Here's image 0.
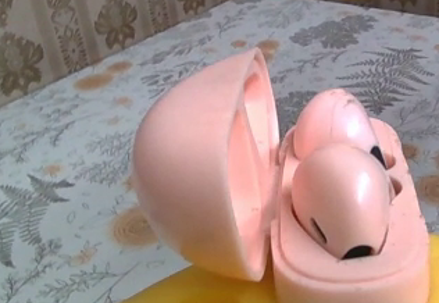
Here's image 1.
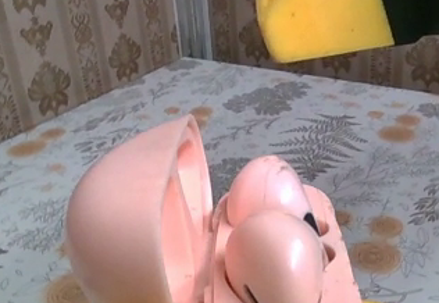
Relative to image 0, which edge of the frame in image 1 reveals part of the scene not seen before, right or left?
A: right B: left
A
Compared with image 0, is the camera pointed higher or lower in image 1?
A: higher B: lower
A
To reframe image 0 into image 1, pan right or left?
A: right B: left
A
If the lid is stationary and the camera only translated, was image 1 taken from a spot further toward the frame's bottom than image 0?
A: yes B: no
B
